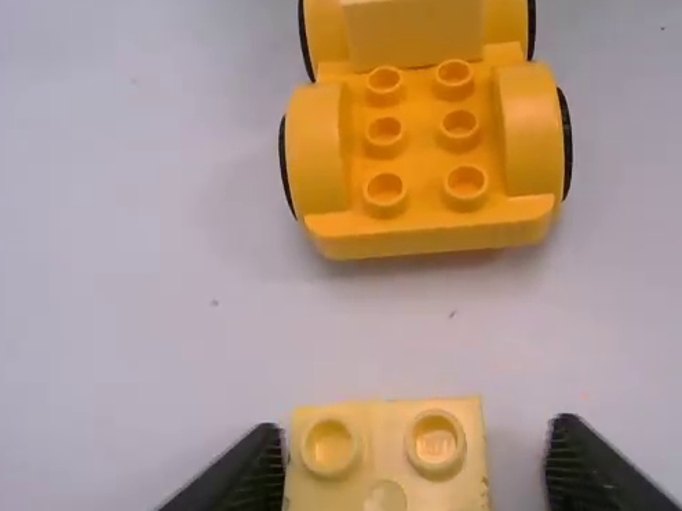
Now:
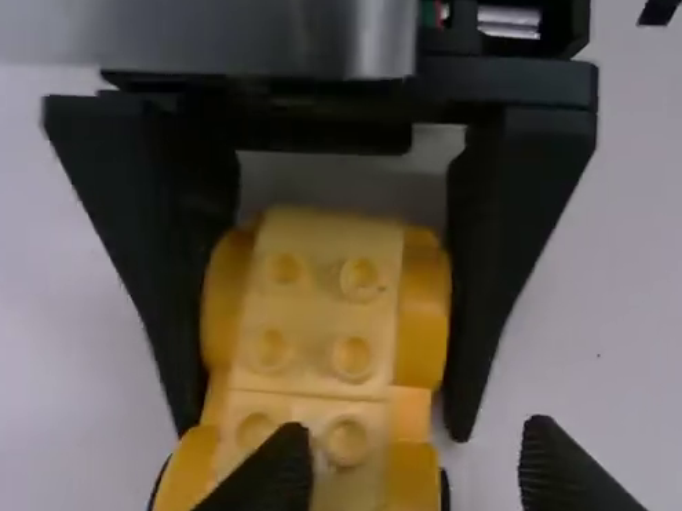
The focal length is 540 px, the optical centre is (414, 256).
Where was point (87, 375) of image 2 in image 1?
[213, 119]
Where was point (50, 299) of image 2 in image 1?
[174, 80]
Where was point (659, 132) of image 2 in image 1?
out of view
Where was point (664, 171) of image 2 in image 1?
out of view
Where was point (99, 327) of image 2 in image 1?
[218, 89]
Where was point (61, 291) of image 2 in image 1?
[182, 74]
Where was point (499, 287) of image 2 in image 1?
moved
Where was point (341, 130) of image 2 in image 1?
out of view
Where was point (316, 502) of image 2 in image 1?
moved
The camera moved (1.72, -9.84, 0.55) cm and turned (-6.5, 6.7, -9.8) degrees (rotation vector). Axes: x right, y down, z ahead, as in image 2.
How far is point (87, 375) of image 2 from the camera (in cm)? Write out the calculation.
Same point in image 1: (213, 119)
Lens distortion: small
With the camera's turn undone = (213, 119) rotated by (6.5, -6.7, 9.8) degrees = (162, 1)
Shift in y = 1 - 375 = -374 px
Pixels from centre = 1 - 256 = -255 px
Depth = (focal length * move down - pixels from centre * move ahead) / shift = (540 * (-9.84) - (-255) * 0.55) / (-374) = (-5313.6 - (-140.25)) / (-374) = -5173.35 / (-374) = 13.8 cm
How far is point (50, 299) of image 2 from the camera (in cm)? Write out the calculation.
Same point in image 1: (174, 80)
Lens distortion: small
With the camera's turn undone = (174, 80) rotated by (6.5, -6.7, 9.8) degrees = (123, -53)
Shift in y = -53 - 299 = -352 px
Pixels from centre = -53 - 256 = -309 px
Depth = (focal length * move down - pixels from centre * move ahead) / shift = (540 * (-9.84) - (-309) * 0.55) / (-352) = (-5313.6 - (-169.95)) / (-352) = -5143.65 / (-352) = 14.6 cm
